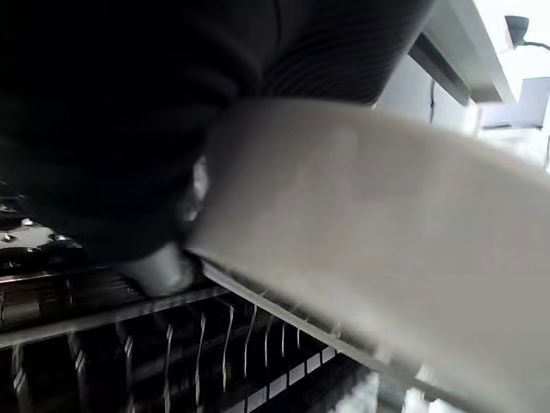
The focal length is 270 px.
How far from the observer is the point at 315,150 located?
0.206 ft

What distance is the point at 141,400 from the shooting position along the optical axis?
0.139m

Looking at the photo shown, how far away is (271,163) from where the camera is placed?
0.065m

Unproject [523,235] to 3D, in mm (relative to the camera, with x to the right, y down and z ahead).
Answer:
(53, 3, 54)

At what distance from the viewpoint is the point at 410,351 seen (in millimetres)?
62

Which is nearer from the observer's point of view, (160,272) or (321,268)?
(321,268)

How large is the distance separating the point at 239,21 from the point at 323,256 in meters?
0.058

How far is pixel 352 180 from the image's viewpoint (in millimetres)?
61

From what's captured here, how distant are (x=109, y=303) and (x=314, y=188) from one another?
0.381ft

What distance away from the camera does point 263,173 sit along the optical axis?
0.065 metres

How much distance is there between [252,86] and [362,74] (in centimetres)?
4.6

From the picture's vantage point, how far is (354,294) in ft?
0.205

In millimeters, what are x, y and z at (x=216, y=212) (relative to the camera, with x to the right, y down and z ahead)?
(-11, -2, 70)

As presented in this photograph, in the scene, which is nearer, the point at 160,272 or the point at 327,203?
the point at 327,203

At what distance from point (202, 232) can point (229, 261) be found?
0.011m

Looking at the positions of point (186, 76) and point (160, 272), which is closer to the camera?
point (186, 76)

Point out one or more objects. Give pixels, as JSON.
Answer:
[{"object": "white plate", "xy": [369, 240]}, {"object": "dishwasher rack", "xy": [224, 343]}]

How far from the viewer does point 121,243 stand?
0.218ft
